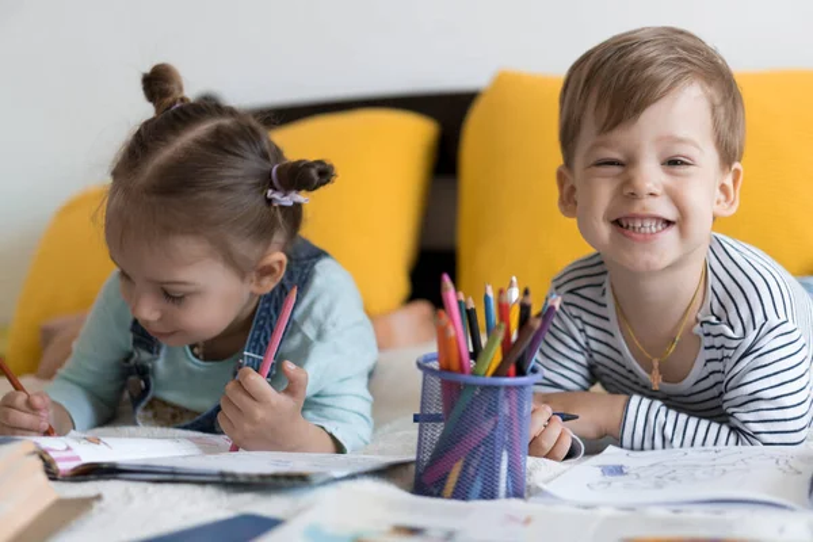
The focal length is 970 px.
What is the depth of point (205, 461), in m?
0.812
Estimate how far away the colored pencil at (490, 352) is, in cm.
75.1
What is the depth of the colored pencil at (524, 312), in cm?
75.6
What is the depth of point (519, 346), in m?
0.739
